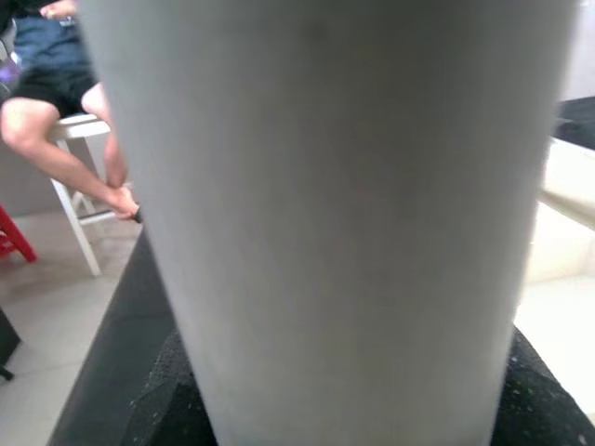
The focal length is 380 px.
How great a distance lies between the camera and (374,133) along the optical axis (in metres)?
0.037

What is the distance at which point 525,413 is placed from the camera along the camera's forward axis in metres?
0.061

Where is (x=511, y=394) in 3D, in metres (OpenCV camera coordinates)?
(0.036, 0.029, 0.062)

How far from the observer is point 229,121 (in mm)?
38

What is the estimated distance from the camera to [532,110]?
0.134ft

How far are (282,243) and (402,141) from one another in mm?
17

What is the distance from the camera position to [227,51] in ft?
0.112

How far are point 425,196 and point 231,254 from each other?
0.91 inches

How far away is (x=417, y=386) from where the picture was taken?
0.175ft

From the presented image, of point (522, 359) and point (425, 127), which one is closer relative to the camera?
point (425, 127)

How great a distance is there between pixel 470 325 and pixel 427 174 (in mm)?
25

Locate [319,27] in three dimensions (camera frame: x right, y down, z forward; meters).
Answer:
(0.002, -0.017, 0.033)

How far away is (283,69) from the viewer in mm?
35

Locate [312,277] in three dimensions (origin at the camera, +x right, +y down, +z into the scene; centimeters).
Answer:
(0.2, 0.7, 4.4)

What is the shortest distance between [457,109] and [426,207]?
0.034 feet

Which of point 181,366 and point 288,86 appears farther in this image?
point 181,366

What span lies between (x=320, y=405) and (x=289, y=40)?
4.8 cm

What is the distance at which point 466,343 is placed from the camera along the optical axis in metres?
0.052

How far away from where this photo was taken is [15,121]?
110.7 cm

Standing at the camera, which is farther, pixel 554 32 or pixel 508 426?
pixel 508 426

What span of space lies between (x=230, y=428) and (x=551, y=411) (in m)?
0.051
